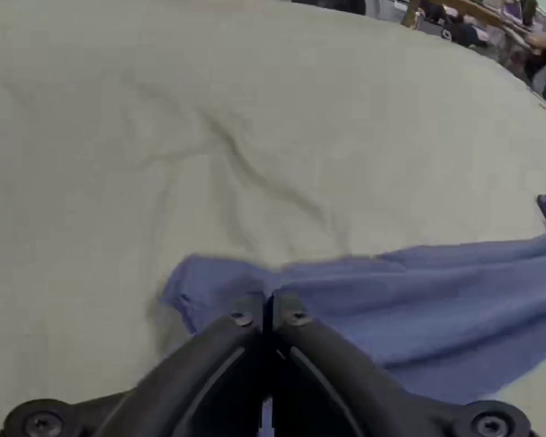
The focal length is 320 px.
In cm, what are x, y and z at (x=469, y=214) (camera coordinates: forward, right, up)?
(31.8, 22.1, -0.5)

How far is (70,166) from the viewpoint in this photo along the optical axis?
9.40 inches

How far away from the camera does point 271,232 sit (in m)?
0.25

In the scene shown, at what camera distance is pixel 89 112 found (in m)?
0.28

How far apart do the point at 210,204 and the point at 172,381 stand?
19.0cm

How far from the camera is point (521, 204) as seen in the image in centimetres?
36.0

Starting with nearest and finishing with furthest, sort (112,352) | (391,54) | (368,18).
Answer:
(112,352) < (391,54) < (368,18)

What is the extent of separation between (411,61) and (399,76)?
160 millimetres

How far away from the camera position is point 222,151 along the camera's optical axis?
296mm

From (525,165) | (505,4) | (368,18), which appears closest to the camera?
(525,165)

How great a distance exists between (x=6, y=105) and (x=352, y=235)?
15.34 inches

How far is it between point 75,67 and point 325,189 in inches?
13.79

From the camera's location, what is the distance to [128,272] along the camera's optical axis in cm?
20.1

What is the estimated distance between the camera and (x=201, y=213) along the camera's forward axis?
0.25m

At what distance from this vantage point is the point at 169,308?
19.3cm

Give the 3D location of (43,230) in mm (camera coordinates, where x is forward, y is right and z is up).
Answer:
(198, -169, -17)

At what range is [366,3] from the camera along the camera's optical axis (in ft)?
3.68

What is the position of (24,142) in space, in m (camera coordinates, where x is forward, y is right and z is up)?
(0.237, -0.237, 0.061)

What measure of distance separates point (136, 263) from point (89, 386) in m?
0.09

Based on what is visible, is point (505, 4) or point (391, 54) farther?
point (505, 4)

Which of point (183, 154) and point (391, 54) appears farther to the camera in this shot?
point (391, 54)

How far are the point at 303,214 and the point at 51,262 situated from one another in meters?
0.20

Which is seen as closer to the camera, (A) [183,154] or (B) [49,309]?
(B) [49,309]
